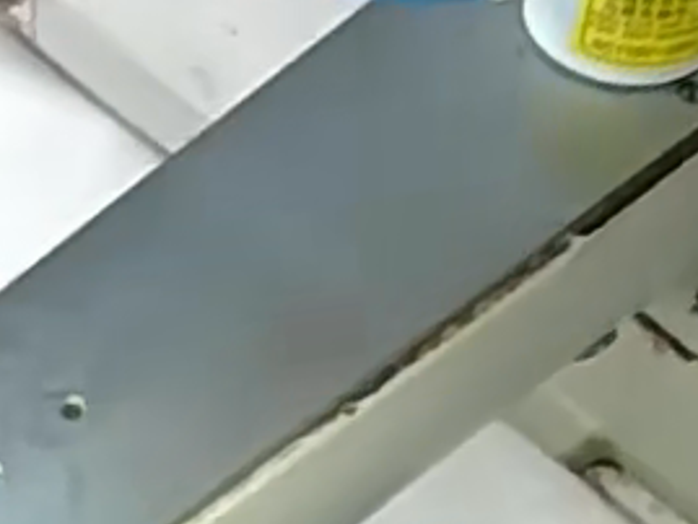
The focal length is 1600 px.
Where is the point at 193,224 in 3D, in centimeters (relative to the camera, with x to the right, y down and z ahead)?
(-2.4, -0.6, 24.9)

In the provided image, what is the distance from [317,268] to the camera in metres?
0.246

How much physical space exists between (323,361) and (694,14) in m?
0.083

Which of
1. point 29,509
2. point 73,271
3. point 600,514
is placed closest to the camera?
point 29,509

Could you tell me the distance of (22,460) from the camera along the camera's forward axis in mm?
227

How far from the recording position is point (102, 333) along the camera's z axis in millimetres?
238

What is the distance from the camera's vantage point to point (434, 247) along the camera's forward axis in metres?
0.251

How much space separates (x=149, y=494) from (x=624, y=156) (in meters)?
0.096

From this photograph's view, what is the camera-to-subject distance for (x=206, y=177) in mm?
254

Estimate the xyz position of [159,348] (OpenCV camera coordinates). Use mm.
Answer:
(-28, 13, 237)

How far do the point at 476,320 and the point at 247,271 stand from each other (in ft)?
0.118

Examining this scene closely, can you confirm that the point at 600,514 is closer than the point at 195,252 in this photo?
No

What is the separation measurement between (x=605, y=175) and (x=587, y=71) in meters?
0.022

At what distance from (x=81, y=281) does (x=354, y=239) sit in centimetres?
4.2

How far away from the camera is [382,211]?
253 mm

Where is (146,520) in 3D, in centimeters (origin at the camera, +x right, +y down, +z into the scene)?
(-2.8, 3.6, 22.3)

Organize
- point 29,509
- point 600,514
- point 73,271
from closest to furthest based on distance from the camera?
point 29,509, point 73,271, point 600,514

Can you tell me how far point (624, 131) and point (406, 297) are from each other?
50mm

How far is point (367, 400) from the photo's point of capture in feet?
0.782

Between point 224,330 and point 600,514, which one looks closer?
point 224,330

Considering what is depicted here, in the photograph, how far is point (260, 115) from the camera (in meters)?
0.261

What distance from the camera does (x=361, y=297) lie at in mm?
245
